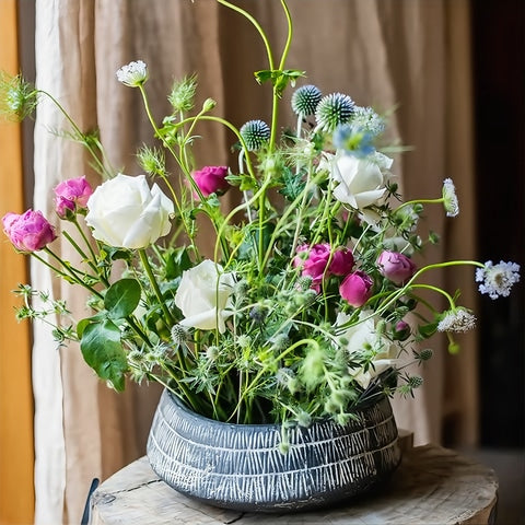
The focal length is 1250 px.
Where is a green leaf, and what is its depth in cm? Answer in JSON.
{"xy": [105, 352], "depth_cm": 113.5}
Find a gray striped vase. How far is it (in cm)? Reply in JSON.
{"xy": [261, 461], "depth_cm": 116.0}
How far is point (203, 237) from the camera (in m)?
1.592
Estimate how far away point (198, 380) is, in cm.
118.2
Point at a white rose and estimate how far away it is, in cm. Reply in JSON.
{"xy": [128, 212], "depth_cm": 110.2}
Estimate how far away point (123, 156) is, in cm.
149.8
